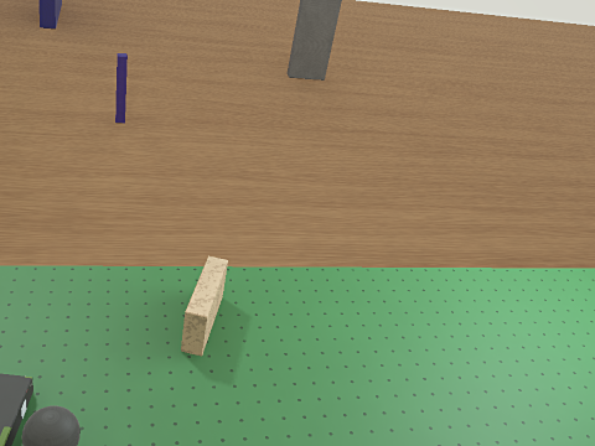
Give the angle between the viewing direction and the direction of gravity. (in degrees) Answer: 58 degrees
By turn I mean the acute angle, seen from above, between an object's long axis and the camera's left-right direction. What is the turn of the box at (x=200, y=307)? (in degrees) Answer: 83 degrees
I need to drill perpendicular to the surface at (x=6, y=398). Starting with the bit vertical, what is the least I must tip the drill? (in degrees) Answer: 0 degrees
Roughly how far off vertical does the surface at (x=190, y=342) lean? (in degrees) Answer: 0 degrees
